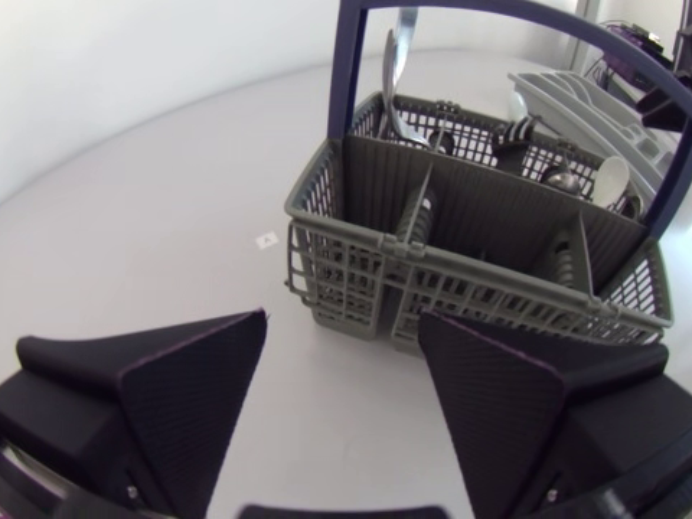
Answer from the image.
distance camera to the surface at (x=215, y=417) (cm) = 7.3
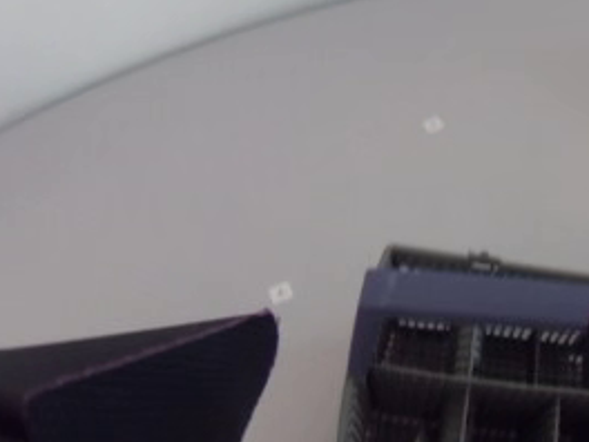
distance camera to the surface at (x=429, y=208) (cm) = 44.4
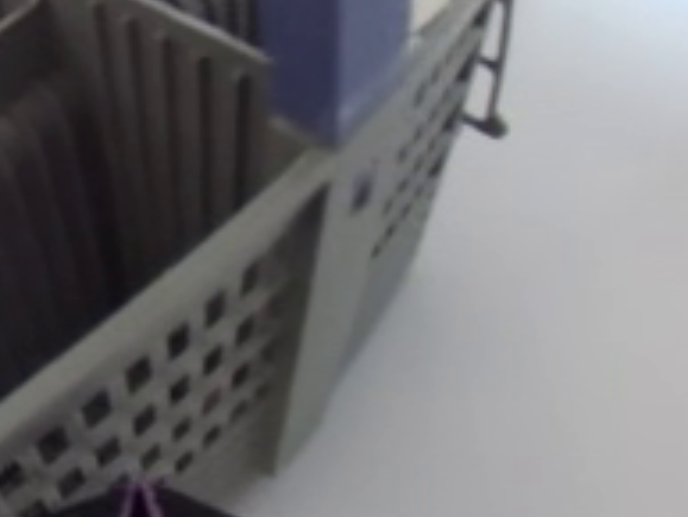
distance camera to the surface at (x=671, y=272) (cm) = 25.2
